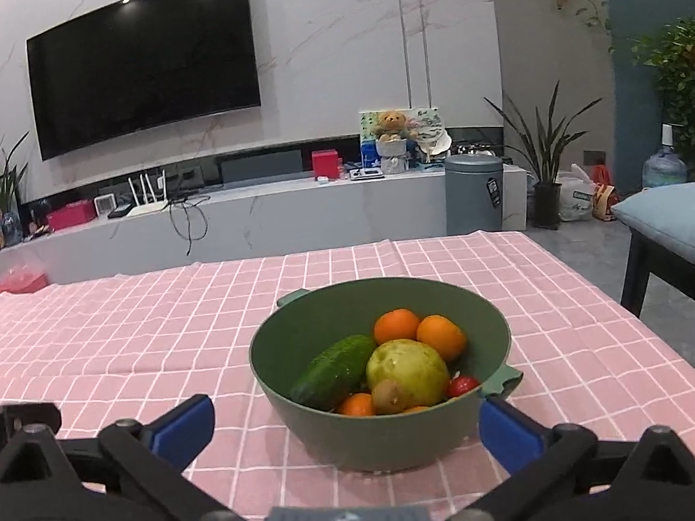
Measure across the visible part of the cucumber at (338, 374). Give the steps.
True size ~ 3.8 cm
Opposite edges: (316, 357), (356, 388)
Apparent size = sqrt((356 - 316)**2 + (388 - 357)**2) = 51 px
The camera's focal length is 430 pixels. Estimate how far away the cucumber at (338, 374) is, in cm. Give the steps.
Distance = focal length * true size / apparent size = 430 * 3.8 / 51 = 32.0 cm
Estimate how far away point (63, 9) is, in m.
1.452
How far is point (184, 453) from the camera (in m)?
0.101
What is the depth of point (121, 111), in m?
1.711
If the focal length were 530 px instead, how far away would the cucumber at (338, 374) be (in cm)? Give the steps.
Distance = focal length * true size / apparent size = 530 * 3.8 / 51 = 39.5 cm
